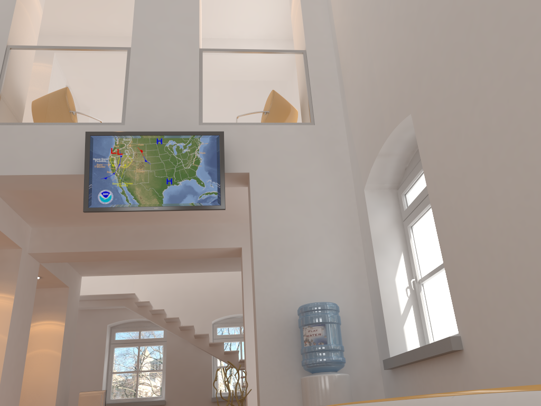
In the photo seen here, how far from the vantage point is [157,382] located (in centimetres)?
1190

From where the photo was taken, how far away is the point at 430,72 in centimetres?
317

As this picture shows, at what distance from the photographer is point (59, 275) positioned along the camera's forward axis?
825 centimetres

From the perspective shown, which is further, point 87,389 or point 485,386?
point 87,389

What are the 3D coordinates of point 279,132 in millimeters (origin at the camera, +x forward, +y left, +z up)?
(5245, -104, 790)

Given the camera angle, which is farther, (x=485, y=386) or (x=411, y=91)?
(x=411, y=91)

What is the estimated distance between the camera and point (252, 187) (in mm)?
4932

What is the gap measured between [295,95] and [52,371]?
640cm

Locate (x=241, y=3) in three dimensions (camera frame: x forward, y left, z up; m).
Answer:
(7.95, 0.49, 3.38)

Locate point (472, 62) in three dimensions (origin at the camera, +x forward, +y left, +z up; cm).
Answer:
(265, -114, 79)

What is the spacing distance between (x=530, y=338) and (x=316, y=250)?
263 centimetres

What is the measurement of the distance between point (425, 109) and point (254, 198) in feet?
7.01

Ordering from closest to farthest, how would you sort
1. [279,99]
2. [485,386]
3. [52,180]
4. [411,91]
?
[485,386] < [411,91] < [52,180] < [279,99]

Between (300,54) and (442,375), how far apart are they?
406 centimetres

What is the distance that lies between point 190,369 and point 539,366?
29.5 feet

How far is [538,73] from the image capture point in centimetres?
210

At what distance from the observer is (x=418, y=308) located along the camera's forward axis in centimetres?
424

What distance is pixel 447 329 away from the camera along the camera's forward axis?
418cm

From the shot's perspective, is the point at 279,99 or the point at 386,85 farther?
the point at 279,99

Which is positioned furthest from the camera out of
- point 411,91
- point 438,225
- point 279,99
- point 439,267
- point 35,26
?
point 35,26

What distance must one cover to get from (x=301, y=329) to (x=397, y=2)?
2815mm

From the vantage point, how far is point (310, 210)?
4.88m

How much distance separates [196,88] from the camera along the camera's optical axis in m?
5.40
